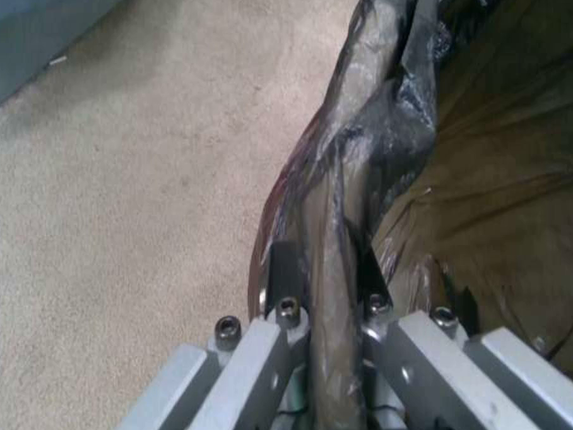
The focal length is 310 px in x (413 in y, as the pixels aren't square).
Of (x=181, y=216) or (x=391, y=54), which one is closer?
(x=391, y=54)

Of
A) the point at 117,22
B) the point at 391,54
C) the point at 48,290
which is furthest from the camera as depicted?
the point at 117,22

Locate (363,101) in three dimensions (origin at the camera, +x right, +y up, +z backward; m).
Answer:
(0.032, 0.035, -0.128)

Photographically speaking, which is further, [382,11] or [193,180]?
[193,180]

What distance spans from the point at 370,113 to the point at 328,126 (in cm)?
1.7

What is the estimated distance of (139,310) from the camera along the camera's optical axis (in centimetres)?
30.4

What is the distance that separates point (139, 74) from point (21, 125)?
0.141 metres

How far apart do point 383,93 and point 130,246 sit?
0.962 feet

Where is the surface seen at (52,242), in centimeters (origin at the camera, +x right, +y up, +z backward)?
(-23.6, -2.1, -30.8)

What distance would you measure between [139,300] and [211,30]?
33.9cm

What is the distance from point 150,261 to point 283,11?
41.5cm

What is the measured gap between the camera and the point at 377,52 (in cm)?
13.2

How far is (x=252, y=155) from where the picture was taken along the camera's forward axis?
41.5 cm

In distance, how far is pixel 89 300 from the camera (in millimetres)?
296

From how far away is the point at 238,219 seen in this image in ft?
1.222

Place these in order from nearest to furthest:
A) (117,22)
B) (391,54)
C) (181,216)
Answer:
(391,54)
(181,216)
(117,22)

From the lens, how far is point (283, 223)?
13.5 centimetres

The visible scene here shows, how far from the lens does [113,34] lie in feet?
1.431

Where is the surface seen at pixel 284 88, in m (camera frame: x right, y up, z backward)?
(-0.002, 0.148, -0.481)

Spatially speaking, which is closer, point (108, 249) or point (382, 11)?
point (382, 11)

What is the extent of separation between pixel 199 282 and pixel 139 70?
248 mm

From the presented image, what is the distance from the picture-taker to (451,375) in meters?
0.072

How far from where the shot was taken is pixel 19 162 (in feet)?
1.087
